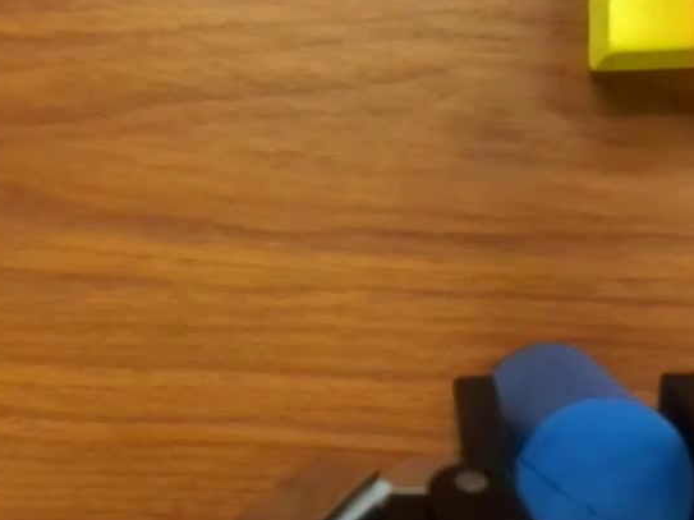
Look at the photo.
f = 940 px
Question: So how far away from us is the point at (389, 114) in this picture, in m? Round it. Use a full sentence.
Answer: The photo places the point at (389, 114) at a depth of 0.21 metres.

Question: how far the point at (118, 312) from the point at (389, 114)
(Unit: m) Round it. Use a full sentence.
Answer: The distance of the point at (118, 312) from the point at (389, 114) is about 0.08 metres.

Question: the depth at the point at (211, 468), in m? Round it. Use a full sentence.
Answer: The point at (211, 468) has a depth from the camera of 0.22 metres.

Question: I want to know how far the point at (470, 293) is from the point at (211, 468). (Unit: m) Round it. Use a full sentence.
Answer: As the crow flies, the point at (470, 293) to the point at (211, 468) is 0.07 metres.

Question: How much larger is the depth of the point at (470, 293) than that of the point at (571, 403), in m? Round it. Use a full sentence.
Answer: Along the depth axis, the point at (470, 293) lies beyond the point at (571, 403) by 0.06 metres.

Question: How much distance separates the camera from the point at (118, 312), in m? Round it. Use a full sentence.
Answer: The estimated depth of the point at (118, 312) from the camera is 0.22 metres.

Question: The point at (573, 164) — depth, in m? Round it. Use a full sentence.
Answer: The depth at the point at (573, 164) is 0.21 metres.

